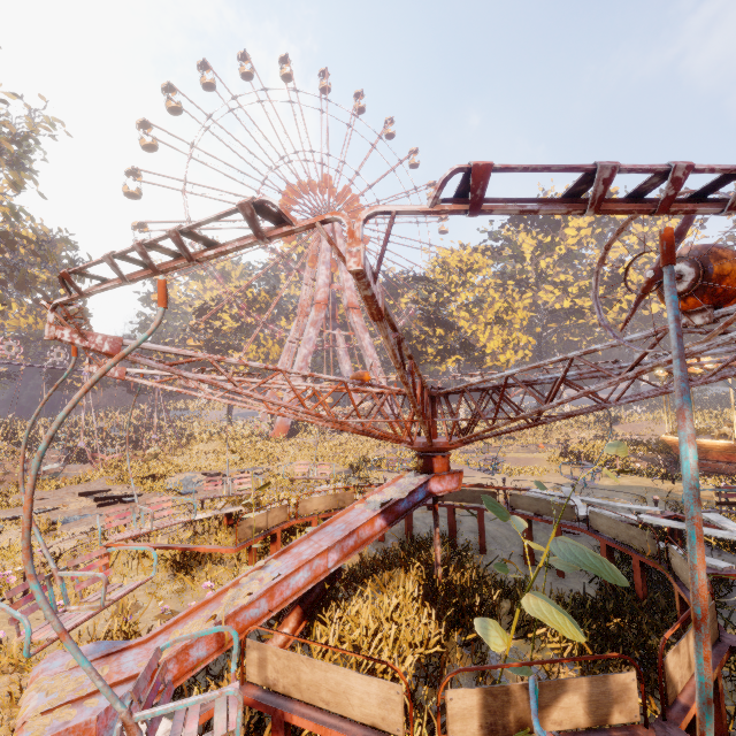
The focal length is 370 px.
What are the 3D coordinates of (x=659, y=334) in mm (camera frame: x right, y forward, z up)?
(2161, 2729, 252)

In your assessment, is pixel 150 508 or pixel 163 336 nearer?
pixel 150 508

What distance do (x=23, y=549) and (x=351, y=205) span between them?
2073 inches

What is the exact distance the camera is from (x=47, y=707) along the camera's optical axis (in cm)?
300

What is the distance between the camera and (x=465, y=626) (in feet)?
17.1

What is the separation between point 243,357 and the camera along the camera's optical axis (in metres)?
39.8

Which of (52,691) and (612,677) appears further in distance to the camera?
(52,691)

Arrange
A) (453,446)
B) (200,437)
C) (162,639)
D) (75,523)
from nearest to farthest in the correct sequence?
(162,639) → (453,446) → (75,523) → (200,437)

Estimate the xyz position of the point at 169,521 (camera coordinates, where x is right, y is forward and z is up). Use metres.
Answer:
(-3.30, 6.12, -2.56)

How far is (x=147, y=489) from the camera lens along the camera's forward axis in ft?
53.3

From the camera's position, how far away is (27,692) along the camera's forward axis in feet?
10.6

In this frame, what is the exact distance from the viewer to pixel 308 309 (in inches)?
1890

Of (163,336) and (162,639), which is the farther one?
(163,336)

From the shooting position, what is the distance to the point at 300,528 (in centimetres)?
894

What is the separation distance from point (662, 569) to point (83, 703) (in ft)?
23.4

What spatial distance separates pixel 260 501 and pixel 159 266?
801 cm

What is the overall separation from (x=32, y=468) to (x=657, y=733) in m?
4.47

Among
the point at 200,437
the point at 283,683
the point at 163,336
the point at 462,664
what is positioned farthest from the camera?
the point at 163,336

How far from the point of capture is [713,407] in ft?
167

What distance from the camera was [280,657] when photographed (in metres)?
3.13

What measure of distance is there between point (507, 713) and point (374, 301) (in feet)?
10.2

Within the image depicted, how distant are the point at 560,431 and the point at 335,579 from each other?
124 feet

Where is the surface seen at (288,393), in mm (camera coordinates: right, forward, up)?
(-1970, 9070, -638)
